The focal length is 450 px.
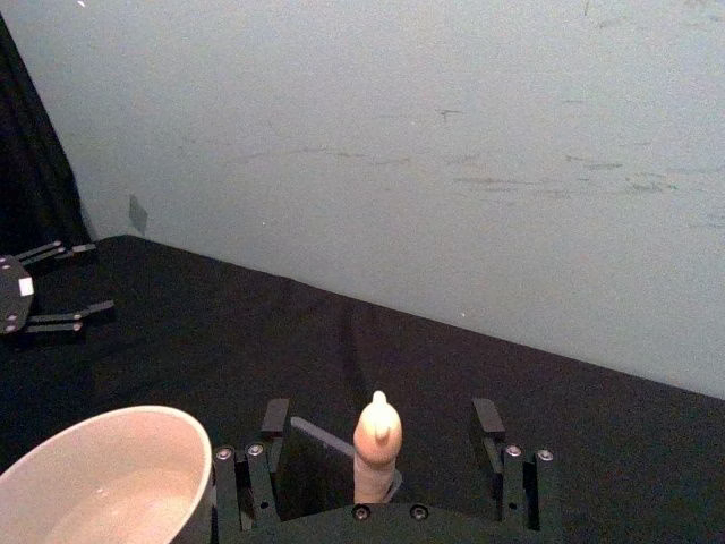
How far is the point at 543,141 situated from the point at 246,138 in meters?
0.355

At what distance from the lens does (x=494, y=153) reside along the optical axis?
383mm

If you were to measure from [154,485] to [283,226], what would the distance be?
1.149 feet

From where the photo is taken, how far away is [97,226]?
0.922m

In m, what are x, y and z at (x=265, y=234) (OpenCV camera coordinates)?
(-0.129, -0.052, 0.610)

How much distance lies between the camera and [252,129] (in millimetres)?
542

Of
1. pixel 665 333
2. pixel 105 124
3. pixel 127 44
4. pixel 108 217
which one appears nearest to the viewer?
pixel 665 333

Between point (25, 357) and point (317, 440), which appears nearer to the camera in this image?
point (317, 440)

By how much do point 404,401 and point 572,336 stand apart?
16.7 cm

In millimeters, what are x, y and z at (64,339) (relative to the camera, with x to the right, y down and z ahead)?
(-227, 51, 339)

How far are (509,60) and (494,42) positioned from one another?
0.018 metres

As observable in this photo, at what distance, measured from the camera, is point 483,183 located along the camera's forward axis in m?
0.400

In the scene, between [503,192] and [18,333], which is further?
[503,192]

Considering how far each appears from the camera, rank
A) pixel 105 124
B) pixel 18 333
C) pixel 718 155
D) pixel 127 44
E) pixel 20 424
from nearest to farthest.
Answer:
1. pixel 718 155
2. pixel 18 333
3. pixel 20 424
4. pixel 127 44
5. pixel 105 124

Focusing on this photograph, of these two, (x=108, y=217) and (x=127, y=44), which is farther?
(x=108, y=217)

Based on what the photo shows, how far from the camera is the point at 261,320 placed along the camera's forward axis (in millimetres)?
522

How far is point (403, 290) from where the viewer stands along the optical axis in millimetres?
507

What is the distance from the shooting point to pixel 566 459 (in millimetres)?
321

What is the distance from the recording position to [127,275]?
26.74 inches

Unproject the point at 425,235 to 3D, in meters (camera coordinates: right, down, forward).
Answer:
(0.067, -0.038, 0.460)

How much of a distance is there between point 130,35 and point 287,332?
1.517ft

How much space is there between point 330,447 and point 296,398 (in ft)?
0.719

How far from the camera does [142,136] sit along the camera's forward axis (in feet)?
2.246
